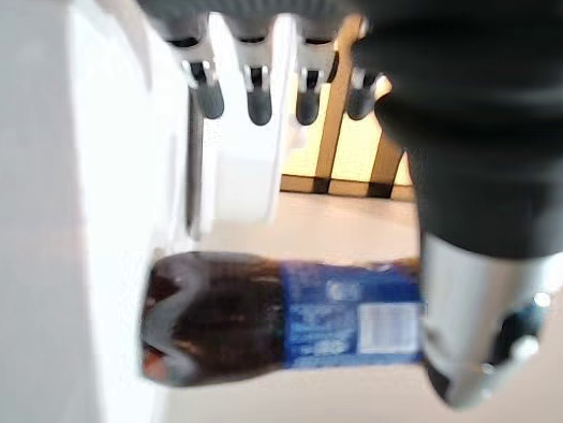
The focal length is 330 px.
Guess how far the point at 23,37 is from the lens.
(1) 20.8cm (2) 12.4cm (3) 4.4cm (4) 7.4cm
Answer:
4
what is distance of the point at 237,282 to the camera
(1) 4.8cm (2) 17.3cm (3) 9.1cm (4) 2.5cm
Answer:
2
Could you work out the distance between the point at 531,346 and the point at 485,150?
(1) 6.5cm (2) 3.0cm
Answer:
1
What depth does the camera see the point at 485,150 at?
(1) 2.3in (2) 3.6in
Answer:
1
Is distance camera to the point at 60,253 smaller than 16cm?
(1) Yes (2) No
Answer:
1
